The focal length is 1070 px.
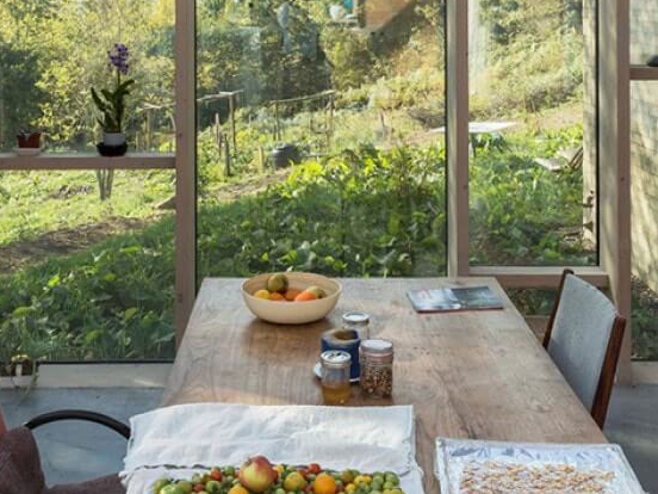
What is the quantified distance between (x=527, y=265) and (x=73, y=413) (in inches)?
117

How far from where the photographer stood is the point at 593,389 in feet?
8.72

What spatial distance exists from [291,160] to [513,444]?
10.2ft

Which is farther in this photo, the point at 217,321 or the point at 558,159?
the point at 558,159

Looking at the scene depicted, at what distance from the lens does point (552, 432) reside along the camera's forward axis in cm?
209

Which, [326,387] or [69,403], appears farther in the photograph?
[69,403]

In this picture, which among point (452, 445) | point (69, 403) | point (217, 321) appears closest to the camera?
point (452, 445)

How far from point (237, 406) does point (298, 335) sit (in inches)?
25.6

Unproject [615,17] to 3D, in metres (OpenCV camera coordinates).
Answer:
(1.24, -0.99, 4.66)

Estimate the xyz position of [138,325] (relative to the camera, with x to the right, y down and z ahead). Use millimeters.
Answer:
(-889, 365, 4958)

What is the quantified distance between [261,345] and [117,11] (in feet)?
8.35

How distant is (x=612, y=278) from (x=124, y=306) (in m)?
2.23

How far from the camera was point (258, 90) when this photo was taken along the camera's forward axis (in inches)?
193

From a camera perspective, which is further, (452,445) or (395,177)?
(395,177)

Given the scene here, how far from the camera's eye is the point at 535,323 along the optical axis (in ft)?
14.2

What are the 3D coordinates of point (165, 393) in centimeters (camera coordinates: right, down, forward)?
(-37, 33, 237)

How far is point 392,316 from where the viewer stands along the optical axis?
10.1 ft

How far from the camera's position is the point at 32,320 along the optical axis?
493cm

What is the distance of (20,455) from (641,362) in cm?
343

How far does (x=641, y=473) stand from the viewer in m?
3.76

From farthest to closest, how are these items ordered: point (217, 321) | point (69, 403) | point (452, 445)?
point (69, 403)
point (217, 321)
point (452, 445)

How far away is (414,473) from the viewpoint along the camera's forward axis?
187 centimetres

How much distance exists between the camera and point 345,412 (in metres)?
2.19
